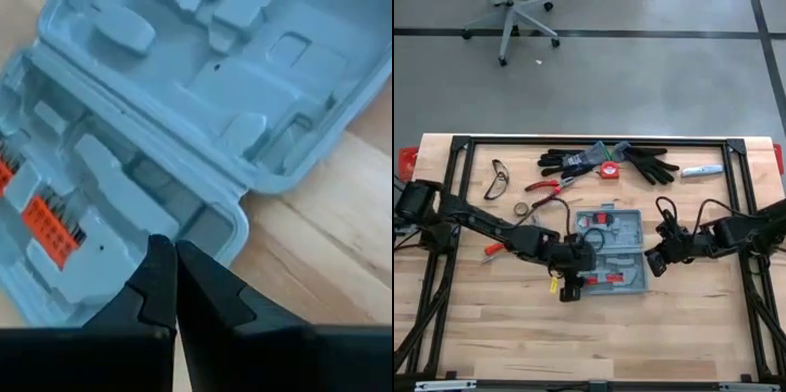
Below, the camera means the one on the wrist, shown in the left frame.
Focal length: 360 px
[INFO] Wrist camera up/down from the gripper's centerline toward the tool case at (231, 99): Up.
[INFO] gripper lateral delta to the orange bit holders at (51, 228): Left 7 centimeters.
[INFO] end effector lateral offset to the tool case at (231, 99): Right 3 centimeters.
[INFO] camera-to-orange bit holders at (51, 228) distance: 21 centimeters.
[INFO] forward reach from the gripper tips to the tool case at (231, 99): 9 centimeters.
